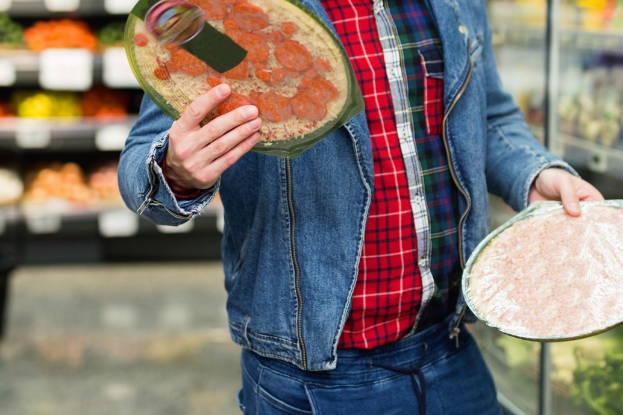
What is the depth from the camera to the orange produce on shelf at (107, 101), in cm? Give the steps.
Edges: (80, 101), (128, 101)
Physical size across the view ≈ 30.3 cm
Size in the image = 128 - 80 = 48 px
Focal length ≈ 880 px
Distance from the camera = focal length · physical size / size in the image = 880 · 30.3 / 48 = 555.5 cm
